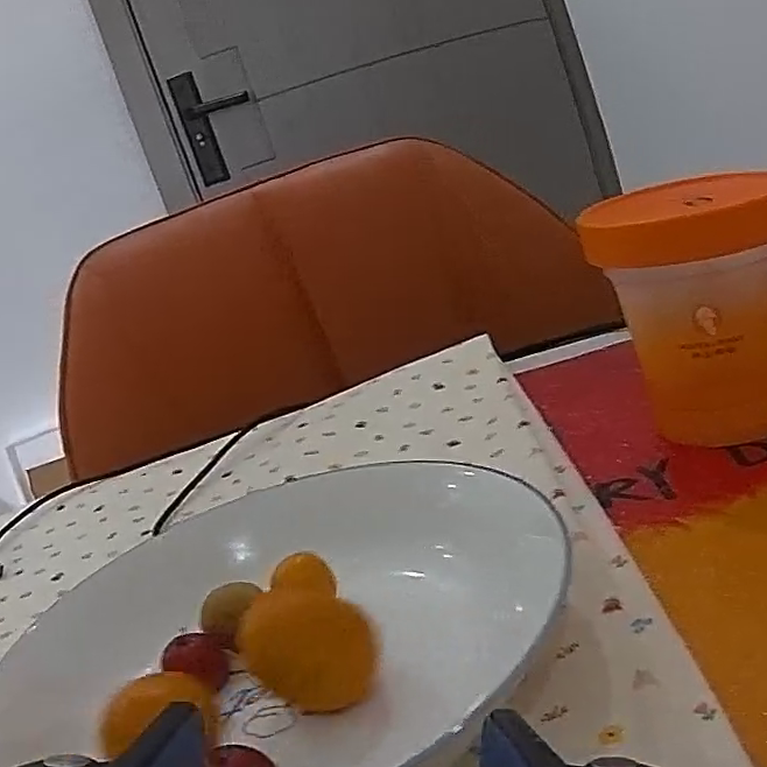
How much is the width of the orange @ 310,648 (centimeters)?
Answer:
approx. 4.3 centimeters
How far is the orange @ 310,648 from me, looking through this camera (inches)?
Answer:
approx. 10.5 inches
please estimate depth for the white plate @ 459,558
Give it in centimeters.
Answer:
approx. 31.4 centimeters
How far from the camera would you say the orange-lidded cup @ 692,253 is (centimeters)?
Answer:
approx. 31.8 centimeters
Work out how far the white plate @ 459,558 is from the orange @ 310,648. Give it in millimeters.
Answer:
approx. 74 millimeters
